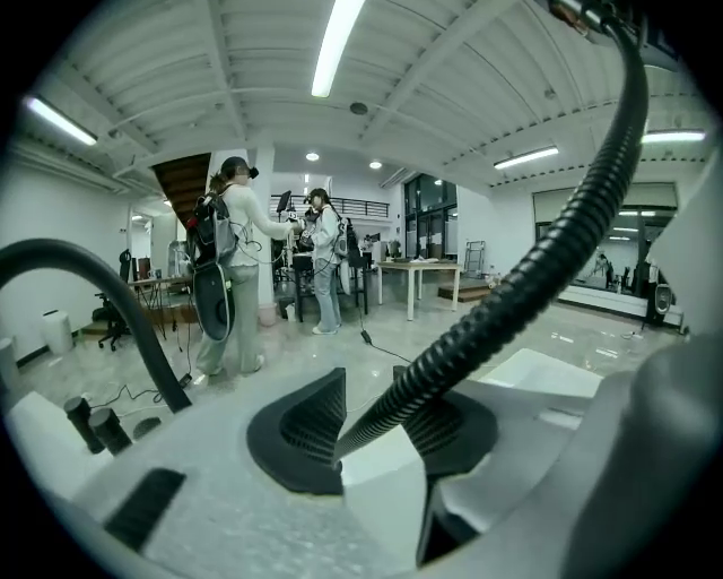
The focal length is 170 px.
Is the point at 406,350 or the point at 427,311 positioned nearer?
the point at 406,350

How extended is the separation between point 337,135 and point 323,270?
2285 mm

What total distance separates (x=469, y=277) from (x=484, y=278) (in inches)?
18.18

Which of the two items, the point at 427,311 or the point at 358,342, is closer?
the point at 358,342

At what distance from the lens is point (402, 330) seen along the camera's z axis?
1942mm

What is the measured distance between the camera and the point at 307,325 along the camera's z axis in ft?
6.793

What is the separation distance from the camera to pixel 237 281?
0.997m

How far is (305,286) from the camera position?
2496 millimetres

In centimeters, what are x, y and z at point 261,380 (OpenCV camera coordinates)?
(-76.3, 68.3, 104.0)

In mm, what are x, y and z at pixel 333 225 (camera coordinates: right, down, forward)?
(-329, -620, 1656)

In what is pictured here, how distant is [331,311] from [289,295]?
38.68 inches

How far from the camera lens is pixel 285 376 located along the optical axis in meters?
1.131

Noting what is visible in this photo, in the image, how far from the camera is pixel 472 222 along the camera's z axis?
458.4 centimetres

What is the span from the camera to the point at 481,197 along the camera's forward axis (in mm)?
4140

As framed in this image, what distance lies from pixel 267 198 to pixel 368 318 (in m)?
2.195

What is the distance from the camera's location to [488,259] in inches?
167.61

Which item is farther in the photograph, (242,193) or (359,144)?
(359,144)

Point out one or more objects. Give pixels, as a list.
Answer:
- hose (508,294)
